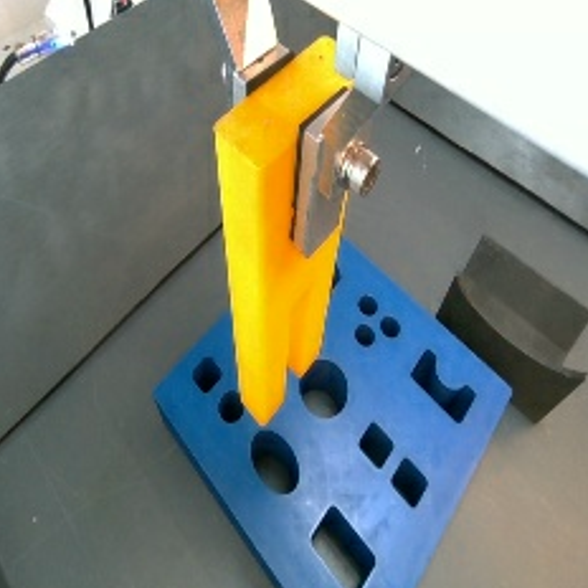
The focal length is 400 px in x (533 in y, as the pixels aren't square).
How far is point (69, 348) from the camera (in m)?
0.40
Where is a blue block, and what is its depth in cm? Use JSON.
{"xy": [348, 495], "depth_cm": 31.0}
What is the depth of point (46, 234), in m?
0.37
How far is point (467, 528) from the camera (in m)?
0.34
